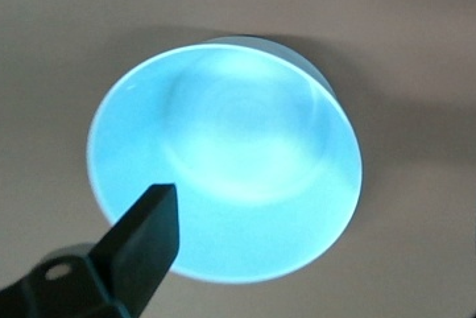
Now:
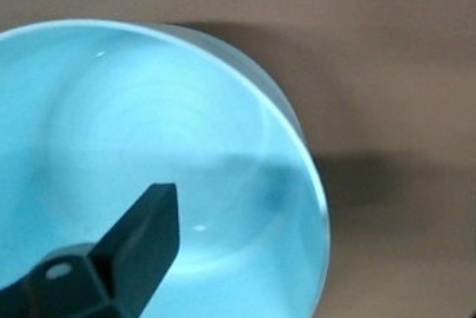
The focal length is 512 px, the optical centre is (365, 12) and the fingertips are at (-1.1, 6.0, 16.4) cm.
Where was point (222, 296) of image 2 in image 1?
[285, 214]
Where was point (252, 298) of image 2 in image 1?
[308, 212]
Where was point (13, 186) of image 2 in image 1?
[150, 138]
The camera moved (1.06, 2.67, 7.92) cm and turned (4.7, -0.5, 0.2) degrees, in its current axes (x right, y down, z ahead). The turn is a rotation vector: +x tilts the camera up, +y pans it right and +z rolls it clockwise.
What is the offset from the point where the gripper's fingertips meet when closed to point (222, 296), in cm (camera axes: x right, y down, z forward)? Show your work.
Same point in image 1: (285, 214)
Lens distortion: small
Without the rotation = (285, 214) rotated by (-4.7, 0.5, -0.2) degrees = (288, 264)
Disparity in x = 288 - 222 = 66 px
Pixels from centre = 288 - 365 = -77 px
Depth = (focal length * move right - pixels from centre * move ahead) / disparity = (512 * 1.06 - (-77) * 7.92) / 66 = (542.72 - (-609.84)) / 66 = 1152.56 / 66 = 17.5 cm
Right of the camera = (x - centre x) * depth / focal length = (222 - 365) * 17.5 / 512 = -4.9 cm
Down from the camera = (y - centre y) * depth / focal length = (296 - 12) * 17.5 / 512 = 9.7 cm
From the fingertips = (right, down, depth) - fingertips = (-4.9, 9.7, 17.5) - (-1.1, 6.0, 16.4) = (-3.8, 3.7, 1.1) cm
Would closing now pinch that exact spot? no
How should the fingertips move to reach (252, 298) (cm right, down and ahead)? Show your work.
Same point in image 1: (308, 212)
Lens distortion: small
Without the rotation = (308, 212) rotated by (-4.7, 0.5, -0.2) degrees = (311, 262)
Disparity in x = 311 - 252 = 59 px
Pixels from centre = 311 - 365 = -54 px
Depth = (focal length * move right - pixels from centre * move ahead) / disparity = (512 * 1.06 - (-54) * 7.92) / 59 = (542.72 - (-427.68)) / 59 = 970.4 / 59 = 16.4 cm
Right of the camera = (x - centre x) * depth / focal length = (252 - 365) * 16.4 / 512 = -3.6 cm
Down from the camera = (y - centre y) * depth / focal length = (298 - 12) * 16.4 / 512 = 9.2 cm
From the fingertips = (right, down, depth) - fingertips = (-3.6, 9.2, 16.4) - (-1.1, 6.0, 16.4) = (-2.5, 3.2, 0.0) cm
Would closing now pinch that exact spot? no
